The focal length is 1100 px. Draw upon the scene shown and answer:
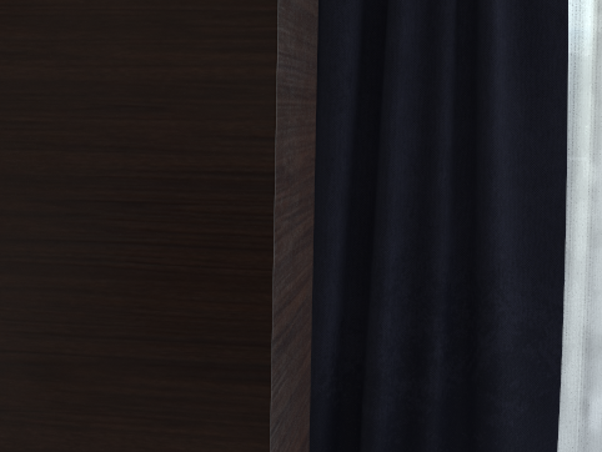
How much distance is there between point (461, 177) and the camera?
3211mm

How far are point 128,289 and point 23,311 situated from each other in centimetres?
17

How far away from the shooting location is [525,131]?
3.14 metres

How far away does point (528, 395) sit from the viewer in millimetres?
3211

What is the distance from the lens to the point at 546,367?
3202mm

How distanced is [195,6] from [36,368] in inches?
23.1

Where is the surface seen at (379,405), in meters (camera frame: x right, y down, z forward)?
(0.22, 0.51, 3.21)

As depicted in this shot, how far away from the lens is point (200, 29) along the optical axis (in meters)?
1.57

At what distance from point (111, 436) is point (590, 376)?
1.98 meters

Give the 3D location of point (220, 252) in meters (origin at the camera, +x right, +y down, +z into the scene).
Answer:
(-0.12, 0.04, 1.60)

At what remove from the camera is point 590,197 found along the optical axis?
3221mm

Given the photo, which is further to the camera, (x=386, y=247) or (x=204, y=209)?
(x=386, y=247)

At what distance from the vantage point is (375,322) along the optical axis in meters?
3.18

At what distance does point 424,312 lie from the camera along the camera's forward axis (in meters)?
3.21

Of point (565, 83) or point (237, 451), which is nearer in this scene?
point (237, 451)

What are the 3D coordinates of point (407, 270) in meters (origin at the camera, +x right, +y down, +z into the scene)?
(0.31, 0.13, 3.22)

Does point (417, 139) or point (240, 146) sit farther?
point (417, 139)

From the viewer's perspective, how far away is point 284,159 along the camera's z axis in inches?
65.0

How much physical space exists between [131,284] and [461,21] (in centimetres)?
182

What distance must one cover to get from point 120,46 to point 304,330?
0.63 m

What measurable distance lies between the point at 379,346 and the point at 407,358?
119 millimetres
